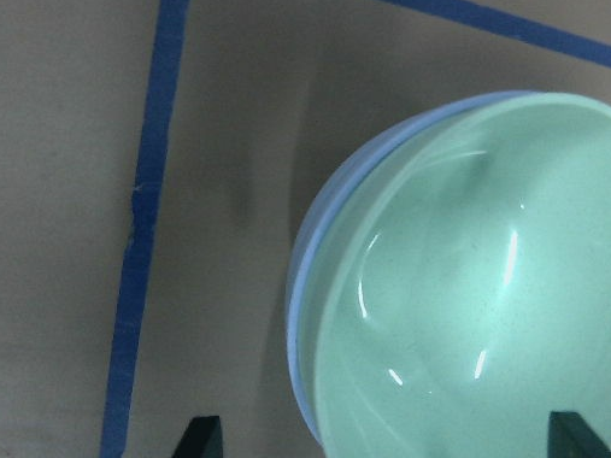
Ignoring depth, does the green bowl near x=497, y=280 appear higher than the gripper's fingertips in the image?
yes

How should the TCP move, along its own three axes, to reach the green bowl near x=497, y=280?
right 6.0 cm, up 2.2 cm, forward 10.2 cm

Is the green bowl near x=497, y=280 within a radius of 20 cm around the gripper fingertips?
yes

